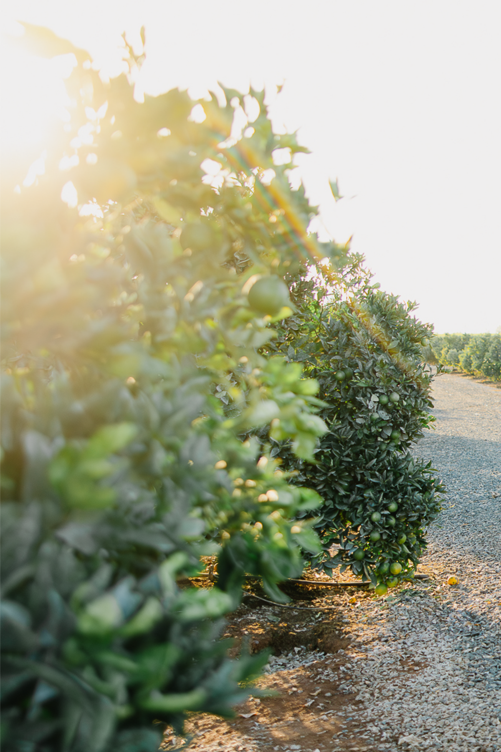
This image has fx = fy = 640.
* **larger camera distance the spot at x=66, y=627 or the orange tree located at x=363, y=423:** the orange tree located at x=363, y=423
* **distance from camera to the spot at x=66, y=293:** 1.5 meters
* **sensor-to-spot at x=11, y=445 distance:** 1.5 meters
